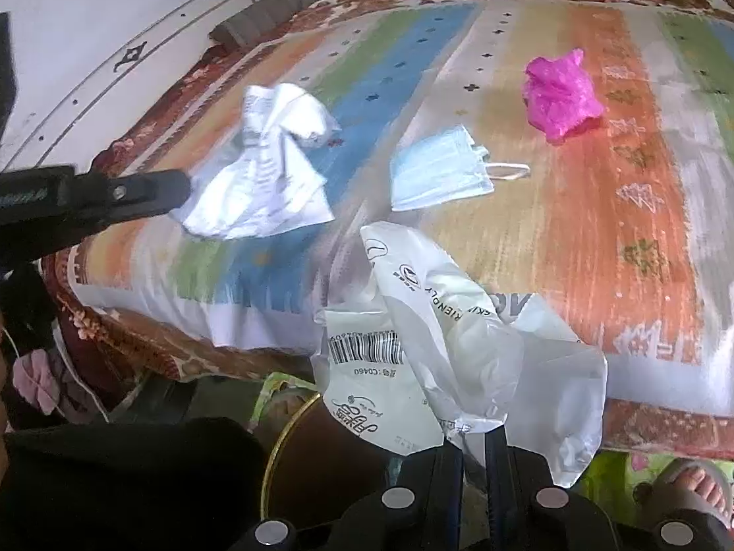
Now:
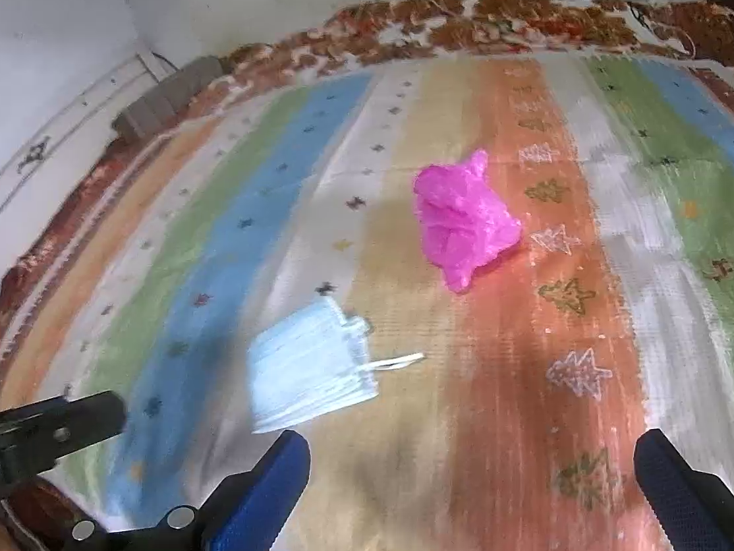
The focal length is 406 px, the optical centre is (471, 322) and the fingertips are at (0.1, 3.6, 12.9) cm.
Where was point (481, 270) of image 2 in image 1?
[572, 132]
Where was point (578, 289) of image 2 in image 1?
[642, 153]
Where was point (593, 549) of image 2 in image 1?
[647, 304]
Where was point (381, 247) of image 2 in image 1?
[493, 116]
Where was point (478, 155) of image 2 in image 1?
[576, 51]
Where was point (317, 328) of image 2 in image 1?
[454, 142]
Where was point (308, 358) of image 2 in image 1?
[444, 161]
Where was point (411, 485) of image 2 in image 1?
[515, 244]
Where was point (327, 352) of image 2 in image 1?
[461, 157]
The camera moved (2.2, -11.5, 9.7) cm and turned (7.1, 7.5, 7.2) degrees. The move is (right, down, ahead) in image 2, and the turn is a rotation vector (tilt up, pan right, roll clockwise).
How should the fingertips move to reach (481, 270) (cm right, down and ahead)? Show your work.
Match in image 1: (572, 132)
Lens distortion: too large to triangulate
Estimated depth ≈ 31.7 cm
Right of the camera = (x − centre x) × depth / focal length = (481 − 471) × 31.7 / 406 = 0.8 cm
Down from the camera = (y − centre y) × depth / focal length = (270 − 322) × 31.7 / 406 = -4.1 cm
From the fingertips = (right, down, depth) − fingertips = (0.8, -4.1, 31.7) − (0.1, 3.6, 12.9) = (0.7, -7.7, 18.8) cm
Between the fingers? no
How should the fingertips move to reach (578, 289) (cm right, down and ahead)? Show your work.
Match in image 1: (642, 153)
Lens distortion: too large to triangulate
Estimated depth ≈ 29.6 cm
Right of the camera ≈ 8.0 cm
Down from the camera ≈ -2.5 cm
From the fingertips = (right, down, depth) − fingertips = (8.0, -2.5, 29.6) − (0.1, 3.6, 12.9) = (7.9, -6.1, 16.7) cm
Between the fingers? no
